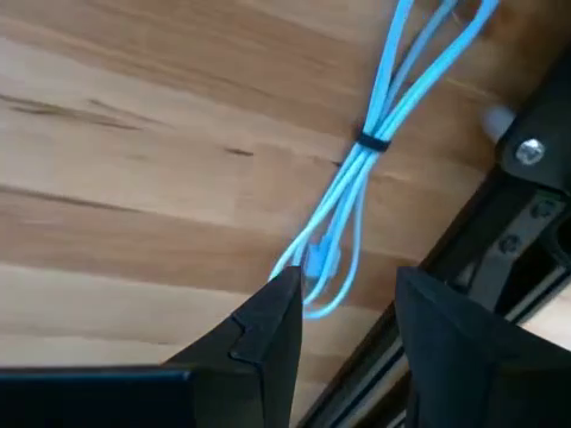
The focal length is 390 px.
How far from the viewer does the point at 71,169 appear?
0.16m

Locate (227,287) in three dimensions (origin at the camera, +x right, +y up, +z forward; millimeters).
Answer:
(-31, -39, 211)

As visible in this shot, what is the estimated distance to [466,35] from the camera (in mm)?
124

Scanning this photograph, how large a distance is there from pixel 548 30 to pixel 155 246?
0.18 meters

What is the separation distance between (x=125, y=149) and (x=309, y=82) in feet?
0.24

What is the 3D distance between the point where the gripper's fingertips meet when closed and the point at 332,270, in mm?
92

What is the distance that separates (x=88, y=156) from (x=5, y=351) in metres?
0.16

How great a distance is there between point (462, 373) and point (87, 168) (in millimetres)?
148

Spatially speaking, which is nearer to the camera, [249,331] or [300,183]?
[249,331]

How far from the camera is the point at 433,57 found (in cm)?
13.3

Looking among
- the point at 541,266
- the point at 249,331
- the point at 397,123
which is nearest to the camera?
the point at 249,331

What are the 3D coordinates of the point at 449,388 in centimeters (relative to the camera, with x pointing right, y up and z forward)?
(3.1, -3.3, 7.0)

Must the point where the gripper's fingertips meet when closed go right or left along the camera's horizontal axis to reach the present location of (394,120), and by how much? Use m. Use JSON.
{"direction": "right", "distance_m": 0.021}

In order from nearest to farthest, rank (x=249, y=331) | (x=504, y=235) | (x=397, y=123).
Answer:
(x=249, y=331) → (x=397, y=123) → (x=504, y=235)

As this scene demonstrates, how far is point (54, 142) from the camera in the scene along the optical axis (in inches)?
5.81

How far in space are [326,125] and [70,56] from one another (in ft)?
0.29

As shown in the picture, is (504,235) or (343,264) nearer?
(504,235)

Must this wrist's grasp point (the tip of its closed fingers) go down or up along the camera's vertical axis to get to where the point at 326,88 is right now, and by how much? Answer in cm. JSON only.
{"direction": "up", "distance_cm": 6.4}

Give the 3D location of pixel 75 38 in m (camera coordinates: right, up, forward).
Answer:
(-0.065, 0.055, 0.125)

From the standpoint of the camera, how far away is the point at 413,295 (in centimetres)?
8.6

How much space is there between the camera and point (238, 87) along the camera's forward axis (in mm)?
138

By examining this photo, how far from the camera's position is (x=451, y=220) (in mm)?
189

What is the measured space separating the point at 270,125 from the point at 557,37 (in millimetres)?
109

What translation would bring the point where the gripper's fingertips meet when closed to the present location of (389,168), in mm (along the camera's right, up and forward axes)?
(26, 39, 57)

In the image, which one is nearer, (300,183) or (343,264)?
(300,183)

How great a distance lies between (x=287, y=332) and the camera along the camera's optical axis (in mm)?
77

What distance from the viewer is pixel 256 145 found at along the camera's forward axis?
0.15 m
